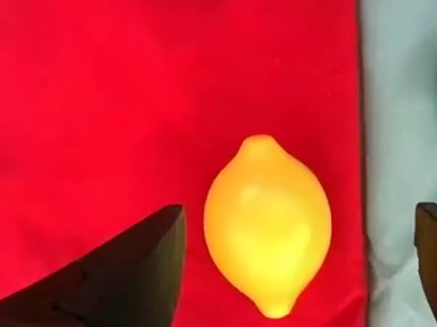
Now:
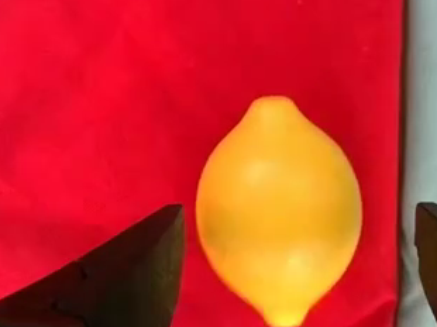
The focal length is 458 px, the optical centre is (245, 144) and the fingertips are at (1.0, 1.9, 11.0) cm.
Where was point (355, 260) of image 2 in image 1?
[327, 261]
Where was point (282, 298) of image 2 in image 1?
[273, 292]
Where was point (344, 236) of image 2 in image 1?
[318, 242]
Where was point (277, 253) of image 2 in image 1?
[267, 256]
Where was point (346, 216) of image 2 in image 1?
[319, 227]
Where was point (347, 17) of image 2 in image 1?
[315, 71]
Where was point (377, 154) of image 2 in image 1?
[342, 177]
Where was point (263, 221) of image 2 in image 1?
[255, 231]
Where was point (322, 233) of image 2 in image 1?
[301, 240]
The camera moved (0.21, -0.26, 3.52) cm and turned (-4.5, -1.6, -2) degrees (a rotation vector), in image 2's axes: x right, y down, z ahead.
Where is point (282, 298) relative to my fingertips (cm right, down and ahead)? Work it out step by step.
Match in image 1: (273, 292)
Lens distortion: small
With the camera's turn undone = (273, 292) rotated by (4.5, 1.6, 2) degrees = (281, 255)
Parallax in y = 255 − 298 = -43 px
Pixels from centre = 255 − 144 = 111 px
Depth = (focal length × move down − pixels from centre × move ahead) / parallax = (458 × (-0.26) − 111 × 3.52) / (-43) = (-119.08 − 390.72) / (-43) = -509.8 / (-43) = 11.9 cm
Right of the camera = (x − centre x) × depth / focal length = (282 − 245) × 11.9 / 458 = 1.0 cm
Down from the camera = (y − centre y) × depth / focal length = (298 − 144) × 11.9 / 458 = 4.0 cm
From the fingertips = (right, down, depth) − fingertips = (1.0, 4.0, 11.9) − (1.0, 1.9, 11.0) = (0.0, 2.1, 0.9) cm
Is that point where the fingertips would close? no
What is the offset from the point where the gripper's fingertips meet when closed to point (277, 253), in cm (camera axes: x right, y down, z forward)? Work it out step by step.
Match in image 1: (267, 256)
Lens distortion: small
With the camera's turn undone = (267, 256) rotated by (4.5, 1.6, 2) degrees = (276, 220)
Parallax in y = 220 − 253 = -33 px
Pixels from centre = 220 − 144 = 76 px
Depth = (focal length × move down − pixels from centre × move ahead) / parallax = (458 × (-0.26) − 76 × 3.52) / (-33) = (-119.08 − 267.52) / (-33) = -386.6 / (-33) = 11.7 cm
Right of the camera = (x − centre x) × depth / focal length = (277 − 245) × 11.7 / 458 = 0.8 cm
Down from the camera = (y − centre y) × depth / focal length = (253 − 144) × 11.7 / 458 = 2.8 cm
From the fingertips = (right, down, depth) − fingertips = (0.8, 2.8, 11.7) − (1.0, 1.9, 11.0) = (-0.2, 0.9, 0.7) cm
Is that point where the fingertips would close? maybe
